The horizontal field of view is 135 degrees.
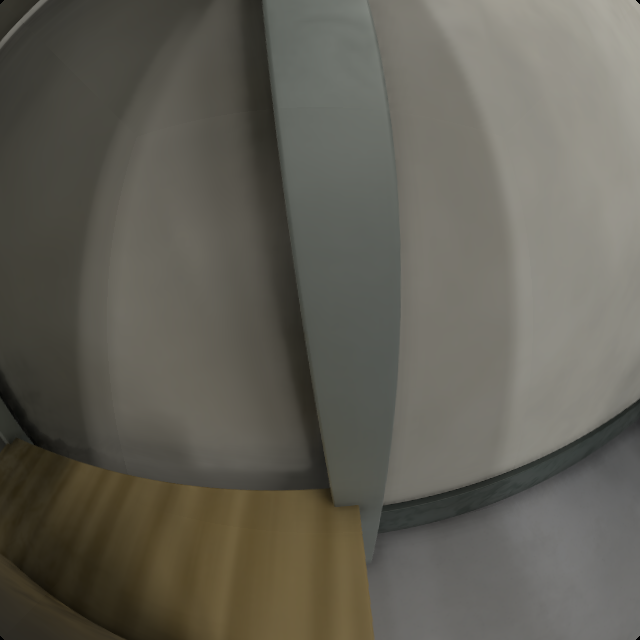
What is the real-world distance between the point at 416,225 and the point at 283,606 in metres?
0.264

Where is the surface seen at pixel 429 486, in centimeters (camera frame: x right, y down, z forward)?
(14.4, 21.8, 28.9)

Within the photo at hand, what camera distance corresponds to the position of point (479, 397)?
0.218 m

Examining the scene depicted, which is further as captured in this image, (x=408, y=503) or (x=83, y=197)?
(x=408, y=503)

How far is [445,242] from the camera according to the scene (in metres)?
0.156

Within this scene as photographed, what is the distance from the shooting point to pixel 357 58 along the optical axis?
0.203 feet

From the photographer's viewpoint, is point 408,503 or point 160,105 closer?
point 160,105

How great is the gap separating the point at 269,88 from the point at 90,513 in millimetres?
382

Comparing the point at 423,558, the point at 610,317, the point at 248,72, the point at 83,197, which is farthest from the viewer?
the point at 423,558

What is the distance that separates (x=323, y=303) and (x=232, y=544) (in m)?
0.197

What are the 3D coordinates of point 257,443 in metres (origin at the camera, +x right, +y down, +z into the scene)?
(-0.059, 0.117, 0.234)

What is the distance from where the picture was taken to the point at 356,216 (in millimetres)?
89

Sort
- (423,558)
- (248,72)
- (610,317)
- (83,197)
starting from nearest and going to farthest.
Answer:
(248,72) < (83,197) < (610,317) < (423,558)

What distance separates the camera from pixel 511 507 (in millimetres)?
312

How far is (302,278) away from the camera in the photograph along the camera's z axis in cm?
9.8

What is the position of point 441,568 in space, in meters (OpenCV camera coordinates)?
(0.185, 0.377, 0.258)

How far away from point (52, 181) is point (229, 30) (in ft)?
0.569

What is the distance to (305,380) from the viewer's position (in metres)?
0.200

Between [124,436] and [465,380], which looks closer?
[465,380]

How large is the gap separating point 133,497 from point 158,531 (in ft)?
0.169

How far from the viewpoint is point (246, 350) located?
188mm

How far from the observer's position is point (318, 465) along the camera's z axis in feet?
0.826

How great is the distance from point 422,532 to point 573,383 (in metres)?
0.321
